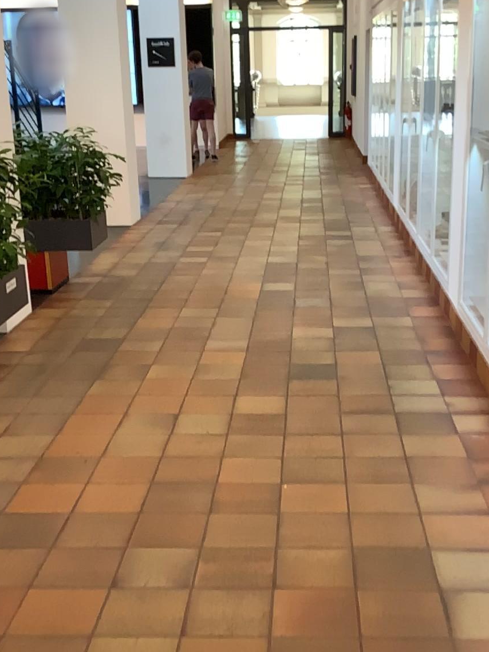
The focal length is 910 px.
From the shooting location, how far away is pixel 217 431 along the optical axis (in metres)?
4.02

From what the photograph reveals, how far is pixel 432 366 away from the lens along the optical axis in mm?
4714

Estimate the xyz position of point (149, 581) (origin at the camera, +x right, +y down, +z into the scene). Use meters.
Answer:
(-0.30, 0.80, 2.86)

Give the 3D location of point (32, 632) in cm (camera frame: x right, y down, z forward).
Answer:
(-60, 87, 260)

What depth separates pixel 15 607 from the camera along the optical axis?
8.95ft

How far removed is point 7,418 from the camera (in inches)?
165

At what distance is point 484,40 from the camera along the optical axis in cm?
434

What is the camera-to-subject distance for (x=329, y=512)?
3260mm

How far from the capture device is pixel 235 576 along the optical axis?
9.40ft

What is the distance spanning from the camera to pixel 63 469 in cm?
368

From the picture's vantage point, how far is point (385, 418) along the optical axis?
13.4ft

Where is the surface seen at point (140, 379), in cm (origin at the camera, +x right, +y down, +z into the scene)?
(-53, 27, 465)
